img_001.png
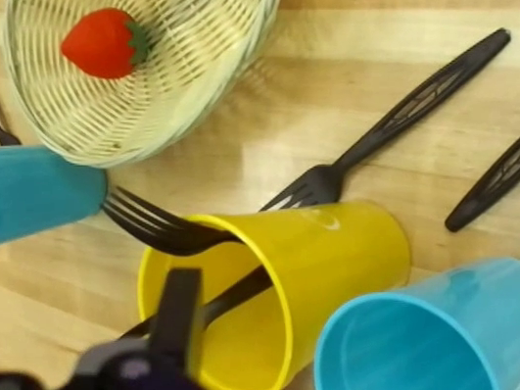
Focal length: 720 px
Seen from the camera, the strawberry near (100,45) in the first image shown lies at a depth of 45cm.
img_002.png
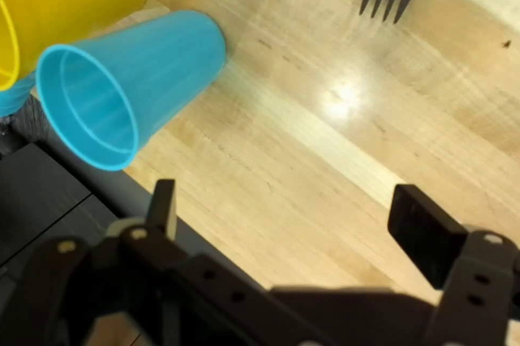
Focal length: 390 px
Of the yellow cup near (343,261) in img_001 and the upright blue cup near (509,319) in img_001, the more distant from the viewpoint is the yellow cup.
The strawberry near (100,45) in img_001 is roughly 5cm across.
